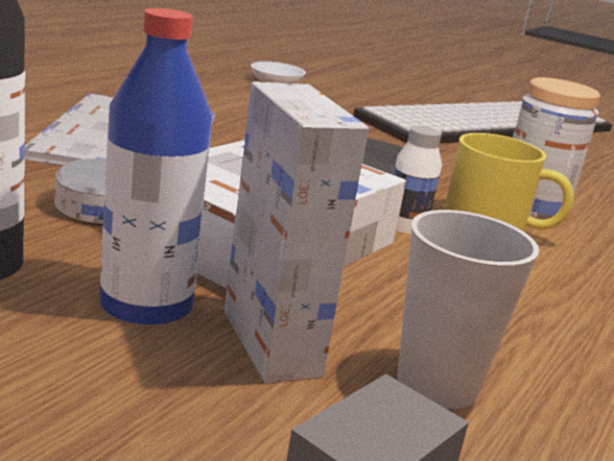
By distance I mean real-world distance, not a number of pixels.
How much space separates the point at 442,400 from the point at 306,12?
5.334ft

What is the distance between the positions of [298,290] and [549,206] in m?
0.45

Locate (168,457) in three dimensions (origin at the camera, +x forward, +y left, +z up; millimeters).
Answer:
(442, 76, -125)

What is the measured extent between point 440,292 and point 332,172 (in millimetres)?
99

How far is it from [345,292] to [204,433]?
0.22 m

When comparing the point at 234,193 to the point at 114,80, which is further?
the point at 114,80

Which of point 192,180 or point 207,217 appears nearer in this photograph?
point 192,180

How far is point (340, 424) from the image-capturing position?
15.30 inches

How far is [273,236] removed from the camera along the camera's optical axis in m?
0.50

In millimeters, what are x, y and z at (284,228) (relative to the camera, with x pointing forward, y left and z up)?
(480, 14, 1)

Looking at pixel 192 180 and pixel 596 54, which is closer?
pixel 192 180

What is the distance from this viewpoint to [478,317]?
1.600 ft

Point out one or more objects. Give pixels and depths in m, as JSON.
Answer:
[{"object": "cup", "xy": [459, 302], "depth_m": 0.483}, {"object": "bottle", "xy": [418, 174], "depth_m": 0.763}]

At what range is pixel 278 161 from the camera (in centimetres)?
48.6

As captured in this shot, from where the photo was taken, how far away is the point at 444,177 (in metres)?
0.96

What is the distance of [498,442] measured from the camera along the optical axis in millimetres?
499

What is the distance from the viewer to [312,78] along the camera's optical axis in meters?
1.35

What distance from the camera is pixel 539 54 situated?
1.94 metres
